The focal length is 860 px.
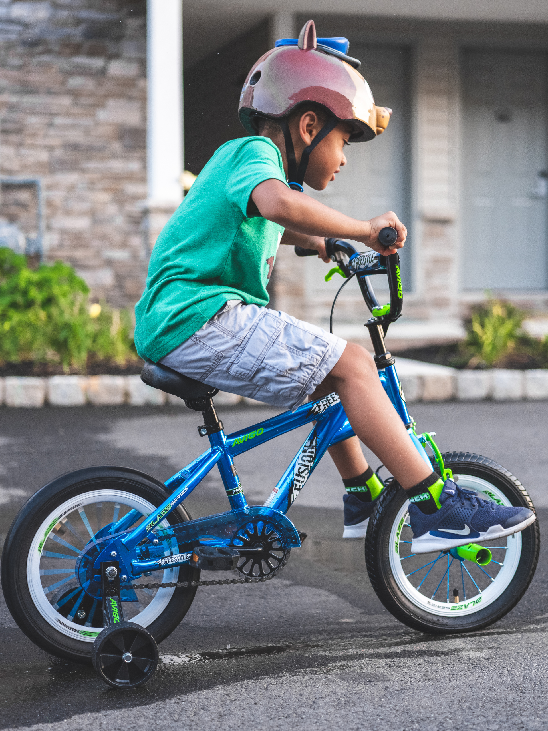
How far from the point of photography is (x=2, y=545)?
373 cm

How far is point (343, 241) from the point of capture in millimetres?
2920

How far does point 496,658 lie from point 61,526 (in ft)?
4.49

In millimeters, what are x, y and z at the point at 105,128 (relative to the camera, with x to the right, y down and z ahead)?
(-1922, -2696, 9758)

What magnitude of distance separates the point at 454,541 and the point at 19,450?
356cm

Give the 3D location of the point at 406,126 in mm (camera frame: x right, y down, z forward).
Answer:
(1596, -2865, 10281)

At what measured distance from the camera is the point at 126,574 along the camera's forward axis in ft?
8.14

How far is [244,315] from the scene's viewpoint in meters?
2.46

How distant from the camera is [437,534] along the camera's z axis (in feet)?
8.43

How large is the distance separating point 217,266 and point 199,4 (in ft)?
25.1

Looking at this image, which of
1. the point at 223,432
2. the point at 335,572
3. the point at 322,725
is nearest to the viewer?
the point at 322,725

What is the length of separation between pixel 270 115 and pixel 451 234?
7.90m

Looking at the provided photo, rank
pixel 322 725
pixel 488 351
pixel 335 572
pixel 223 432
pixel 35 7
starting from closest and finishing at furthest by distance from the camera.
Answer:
pixel 322 725 < pixel 223 432 < pixel 335 572 < pixel 488 351 < pixel 35 7

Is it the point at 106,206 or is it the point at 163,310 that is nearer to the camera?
the point at 163,310

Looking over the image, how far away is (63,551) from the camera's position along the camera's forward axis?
3.01 m

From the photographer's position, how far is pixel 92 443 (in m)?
5.61

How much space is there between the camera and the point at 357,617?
9.88 ft

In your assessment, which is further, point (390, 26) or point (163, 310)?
point (390, 26)

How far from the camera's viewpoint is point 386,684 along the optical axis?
243cm

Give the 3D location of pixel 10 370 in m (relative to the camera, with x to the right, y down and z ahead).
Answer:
(-2.22, 0.04, 7.23)

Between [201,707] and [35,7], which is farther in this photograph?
[35,7]

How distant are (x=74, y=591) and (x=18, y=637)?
0.42 m

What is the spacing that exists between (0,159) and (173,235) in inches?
311
